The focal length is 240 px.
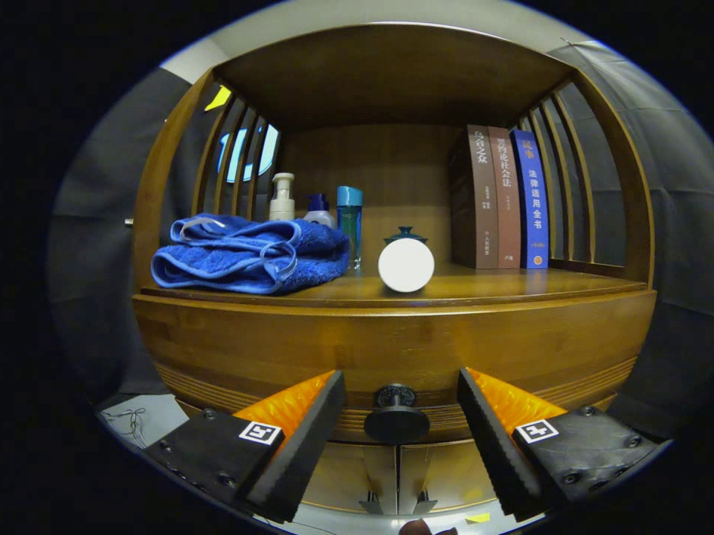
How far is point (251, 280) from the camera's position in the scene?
0.177 metres

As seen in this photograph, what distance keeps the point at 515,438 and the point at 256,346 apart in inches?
6.16

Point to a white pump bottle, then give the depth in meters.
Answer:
(283, 198), 0.388 meters

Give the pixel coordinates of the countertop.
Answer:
(484, 285)

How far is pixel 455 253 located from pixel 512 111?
1.260 ft

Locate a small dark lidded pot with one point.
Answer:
(404, 234)

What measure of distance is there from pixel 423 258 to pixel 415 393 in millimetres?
103

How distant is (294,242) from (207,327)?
0.105m

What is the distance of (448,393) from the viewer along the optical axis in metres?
0.131

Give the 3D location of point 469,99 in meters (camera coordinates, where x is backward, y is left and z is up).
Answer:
(-0.324, -0.193, 0.381)

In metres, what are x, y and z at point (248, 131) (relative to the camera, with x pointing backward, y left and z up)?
(-0.355, 0.219, 0.288)

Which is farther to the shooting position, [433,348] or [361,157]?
[361,157]

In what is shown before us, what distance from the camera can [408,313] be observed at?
0.134m

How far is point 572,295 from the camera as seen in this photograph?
12.6 centimetres

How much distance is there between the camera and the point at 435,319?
0.424ft

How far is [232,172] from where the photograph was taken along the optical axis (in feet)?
1.153

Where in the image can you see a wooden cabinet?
[164,193]

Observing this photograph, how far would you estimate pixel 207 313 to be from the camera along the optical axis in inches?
6.00

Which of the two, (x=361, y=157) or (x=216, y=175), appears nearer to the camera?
(x=216, y=175)

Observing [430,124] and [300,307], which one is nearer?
[300,307]

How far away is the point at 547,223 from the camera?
0.299 meters

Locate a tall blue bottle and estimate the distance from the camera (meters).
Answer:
[350,223], 0.370 meters

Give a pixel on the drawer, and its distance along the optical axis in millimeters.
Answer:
[396, 345], 134 millimeters
